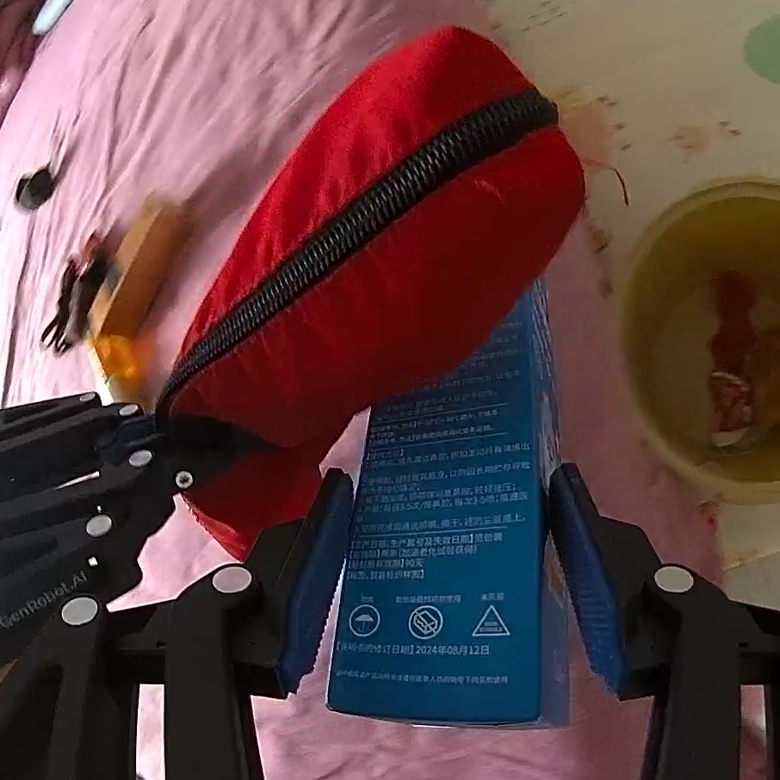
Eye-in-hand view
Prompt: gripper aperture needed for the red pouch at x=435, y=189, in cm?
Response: 5.8 cm

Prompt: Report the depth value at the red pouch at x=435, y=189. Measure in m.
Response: 0.089 m

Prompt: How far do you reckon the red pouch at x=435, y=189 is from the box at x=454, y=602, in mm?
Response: 80 mm

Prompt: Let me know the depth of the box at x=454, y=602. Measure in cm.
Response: 10.0 cm

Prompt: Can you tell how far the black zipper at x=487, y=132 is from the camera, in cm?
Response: 8.8 cm

